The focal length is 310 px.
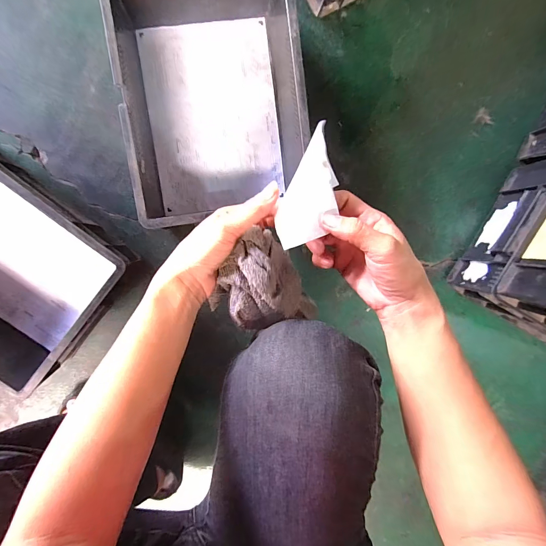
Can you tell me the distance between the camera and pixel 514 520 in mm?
257

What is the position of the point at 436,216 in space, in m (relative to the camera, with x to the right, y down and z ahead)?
(0.295, -0.103, 0.602)

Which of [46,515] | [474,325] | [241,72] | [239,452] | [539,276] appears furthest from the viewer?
[474,325]

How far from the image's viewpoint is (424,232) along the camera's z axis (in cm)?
60.1

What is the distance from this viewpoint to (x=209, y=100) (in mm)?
516

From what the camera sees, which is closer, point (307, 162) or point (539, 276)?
point (307, 162)

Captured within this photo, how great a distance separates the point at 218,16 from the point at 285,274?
1.506ft

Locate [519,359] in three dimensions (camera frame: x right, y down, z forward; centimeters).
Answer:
(47.4, 16.9, 65.4)

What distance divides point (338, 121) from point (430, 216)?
0.240m

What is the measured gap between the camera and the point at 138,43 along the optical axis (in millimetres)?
492

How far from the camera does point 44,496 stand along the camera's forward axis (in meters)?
0.195

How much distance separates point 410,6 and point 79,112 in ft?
1.930

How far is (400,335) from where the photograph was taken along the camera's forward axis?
288 millimetres

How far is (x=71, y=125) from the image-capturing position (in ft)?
1.614

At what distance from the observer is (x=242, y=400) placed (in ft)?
0.844

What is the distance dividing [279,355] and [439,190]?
1.657ft

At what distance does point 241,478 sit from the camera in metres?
0.273

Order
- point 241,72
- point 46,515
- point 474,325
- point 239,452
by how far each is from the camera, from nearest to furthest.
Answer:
1. point 46,515
2. point 239,452
3. point 241,72
4. point 474,325

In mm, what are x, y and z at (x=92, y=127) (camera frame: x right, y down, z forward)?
(-300, -240, 497)

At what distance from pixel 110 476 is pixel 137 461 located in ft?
0.077

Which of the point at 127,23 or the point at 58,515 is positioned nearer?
the point at 58,515

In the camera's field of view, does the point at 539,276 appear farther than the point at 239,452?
Yes

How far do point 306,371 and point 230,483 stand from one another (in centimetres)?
15.1
